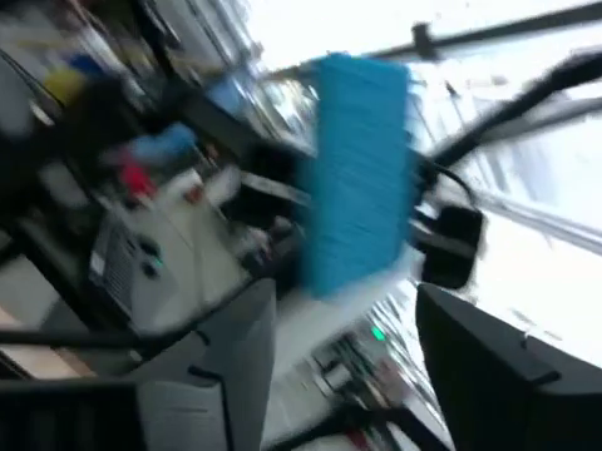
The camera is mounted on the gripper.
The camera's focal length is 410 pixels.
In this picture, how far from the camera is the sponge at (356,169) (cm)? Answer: 17.8
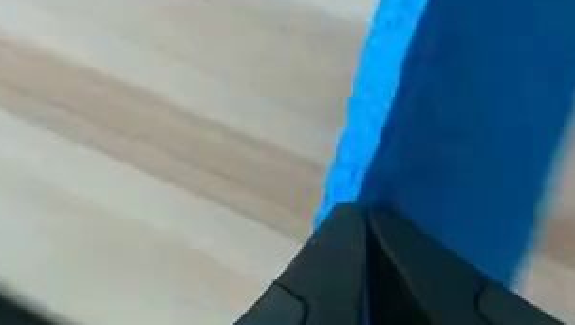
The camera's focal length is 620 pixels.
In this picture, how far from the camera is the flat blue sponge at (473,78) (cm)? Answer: 11.0
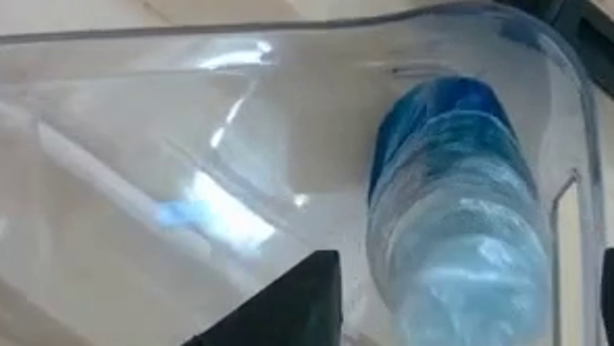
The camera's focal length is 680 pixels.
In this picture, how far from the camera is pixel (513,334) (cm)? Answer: 10.8
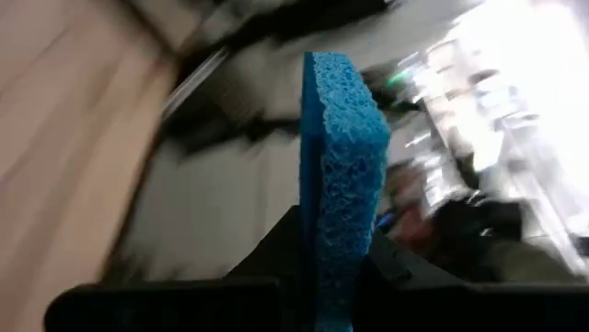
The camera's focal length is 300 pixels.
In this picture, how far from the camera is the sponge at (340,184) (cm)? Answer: 6.3
